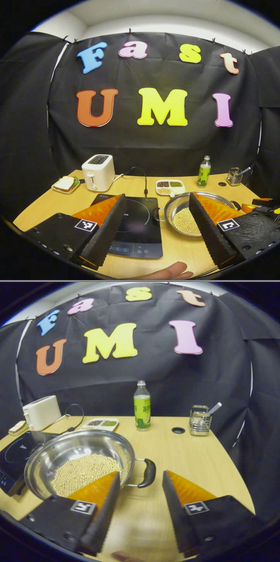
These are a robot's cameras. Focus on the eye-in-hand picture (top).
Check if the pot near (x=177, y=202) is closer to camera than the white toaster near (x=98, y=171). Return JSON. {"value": true}
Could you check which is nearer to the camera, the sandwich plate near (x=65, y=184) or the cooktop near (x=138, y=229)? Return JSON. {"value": "cooktop"}
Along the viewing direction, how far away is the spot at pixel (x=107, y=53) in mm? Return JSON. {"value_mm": 743}
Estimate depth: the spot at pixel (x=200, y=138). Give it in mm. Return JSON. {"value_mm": 775}
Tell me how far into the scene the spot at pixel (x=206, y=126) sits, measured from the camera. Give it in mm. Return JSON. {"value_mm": 762}
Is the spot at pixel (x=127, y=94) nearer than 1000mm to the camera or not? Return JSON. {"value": true}
